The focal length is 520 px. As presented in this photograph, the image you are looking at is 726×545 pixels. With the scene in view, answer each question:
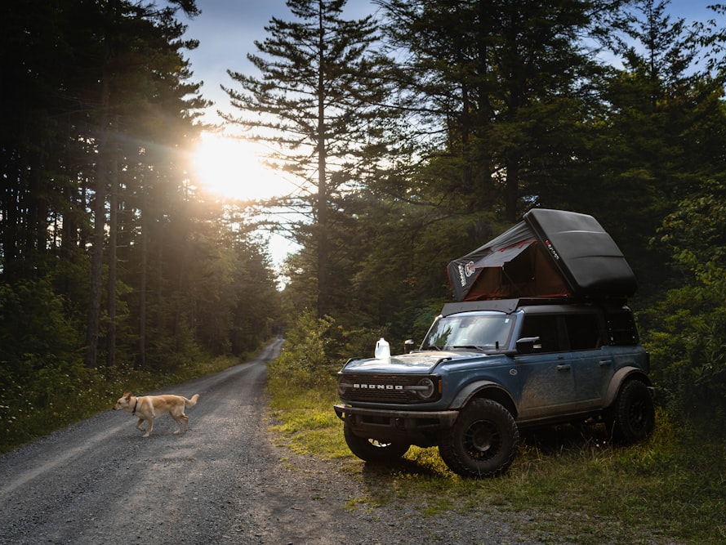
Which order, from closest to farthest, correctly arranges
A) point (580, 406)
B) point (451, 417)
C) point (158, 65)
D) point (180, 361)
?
point (451, 417), point (580, 406), point (158, 65), point (180, 361)

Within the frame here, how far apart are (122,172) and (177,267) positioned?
15.3 m

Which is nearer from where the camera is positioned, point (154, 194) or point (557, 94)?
point (557, 94)

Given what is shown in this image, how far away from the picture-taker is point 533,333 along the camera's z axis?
296 inches

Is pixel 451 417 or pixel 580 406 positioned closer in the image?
pixel 451 417

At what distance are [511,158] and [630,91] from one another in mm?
4627

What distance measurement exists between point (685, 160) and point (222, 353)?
4464 cm

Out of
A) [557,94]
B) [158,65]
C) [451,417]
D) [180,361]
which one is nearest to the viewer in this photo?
[451,417]

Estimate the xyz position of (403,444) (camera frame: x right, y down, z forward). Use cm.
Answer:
(59, 256, 768)

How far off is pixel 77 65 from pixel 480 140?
620 inches

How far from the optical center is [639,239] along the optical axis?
1857cm

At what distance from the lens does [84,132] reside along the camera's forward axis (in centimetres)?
2408

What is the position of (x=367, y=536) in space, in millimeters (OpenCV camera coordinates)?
(47, 2492, 4890)

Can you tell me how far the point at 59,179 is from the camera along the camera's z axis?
66.8 ft

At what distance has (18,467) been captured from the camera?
8.16m

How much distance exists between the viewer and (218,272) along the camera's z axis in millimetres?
42037

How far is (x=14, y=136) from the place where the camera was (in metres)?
19.0

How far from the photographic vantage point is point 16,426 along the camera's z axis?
11.1m

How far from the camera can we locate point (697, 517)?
5.02 metres

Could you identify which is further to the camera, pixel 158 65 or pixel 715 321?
pixel 158 65

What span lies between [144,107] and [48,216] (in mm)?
8688

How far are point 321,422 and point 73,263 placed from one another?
1667 centimetres

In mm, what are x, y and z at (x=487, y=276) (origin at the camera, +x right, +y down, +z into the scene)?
(2250, 75, 9325)
